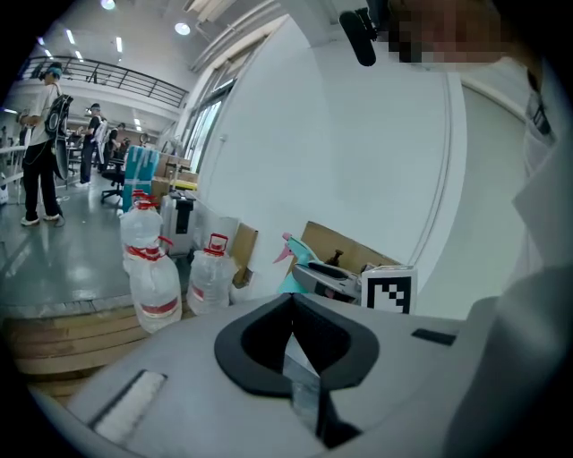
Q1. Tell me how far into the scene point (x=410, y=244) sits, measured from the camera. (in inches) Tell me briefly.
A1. The depth of point (x=410, y=244) is 20.1 in.

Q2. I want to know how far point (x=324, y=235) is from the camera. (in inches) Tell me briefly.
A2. The z-distance from the camera to point (x=324, y=235) is 28.8 in.

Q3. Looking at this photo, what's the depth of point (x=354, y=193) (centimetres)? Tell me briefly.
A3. The distance from the camera to point (x=354, y=193) is 66.2 cm.

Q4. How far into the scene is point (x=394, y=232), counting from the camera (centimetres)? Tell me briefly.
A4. From where the picture was taken, point (x=394, y=232) is about 55.6 cm away.

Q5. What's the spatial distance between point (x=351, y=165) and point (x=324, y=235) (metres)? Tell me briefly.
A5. The real-world distance between point (x=351, y=165) and point (x=324, y=235) is approximately 0.420 m.

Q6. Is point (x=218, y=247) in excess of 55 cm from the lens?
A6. yes

